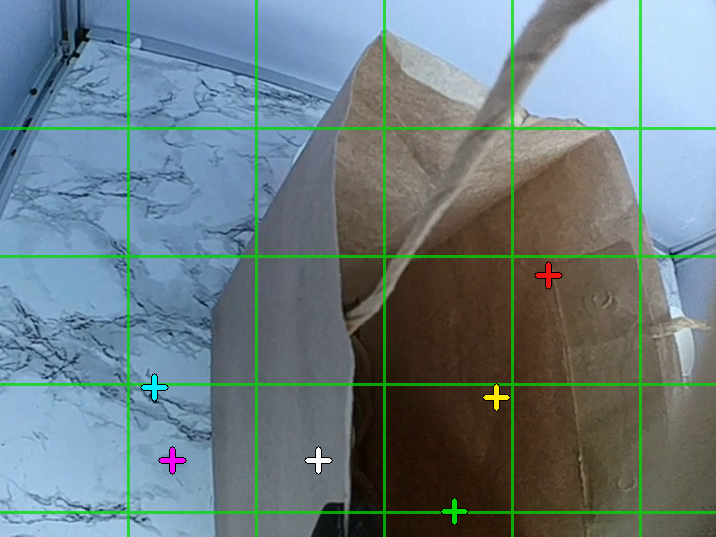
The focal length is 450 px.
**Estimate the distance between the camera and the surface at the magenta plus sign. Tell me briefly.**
About 31.9 centimetres from the camera.

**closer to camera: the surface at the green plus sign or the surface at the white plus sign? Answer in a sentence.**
The surface at the white plus sign is nearer.

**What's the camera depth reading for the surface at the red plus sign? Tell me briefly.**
Depth: 19.9 centimetres.

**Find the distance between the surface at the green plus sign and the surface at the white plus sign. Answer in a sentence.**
It's about 15.7 centimetres.

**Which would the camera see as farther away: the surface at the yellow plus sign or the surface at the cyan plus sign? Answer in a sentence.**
My answer is the surface at the cyan plus sign.

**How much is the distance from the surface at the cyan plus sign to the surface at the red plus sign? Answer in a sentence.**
I'd say 30.5 centimetres.

